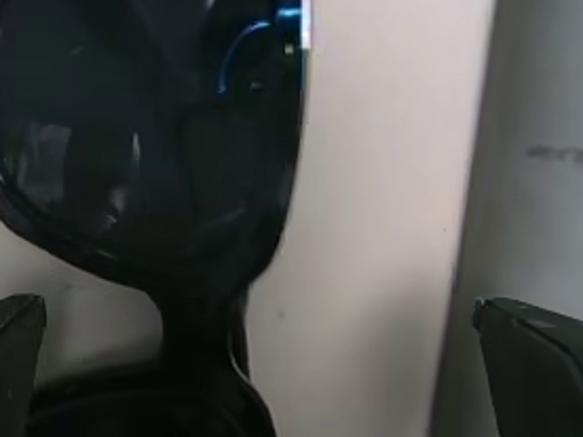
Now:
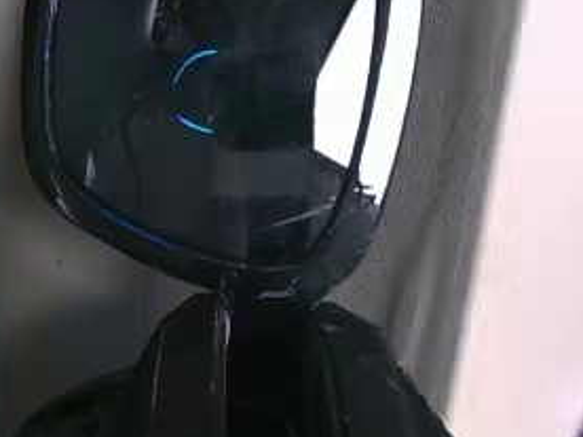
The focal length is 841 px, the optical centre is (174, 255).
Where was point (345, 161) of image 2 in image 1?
out of view
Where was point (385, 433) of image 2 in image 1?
on the gripper
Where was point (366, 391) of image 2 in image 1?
on the gripper
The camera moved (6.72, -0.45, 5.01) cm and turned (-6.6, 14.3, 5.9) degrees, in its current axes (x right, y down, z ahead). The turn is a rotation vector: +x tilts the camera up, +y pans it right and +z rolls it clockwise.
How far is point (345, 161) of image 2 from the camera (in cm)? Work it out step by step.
Match in image 1: out of view, so can't triangulate
Depth by eye ≈ 11.9 cm
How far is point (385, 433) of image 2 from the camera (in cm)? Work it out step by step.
Match in image 1: it moves with the camera, so can't triangulate
Depth by eye ≈ 9.3 cm
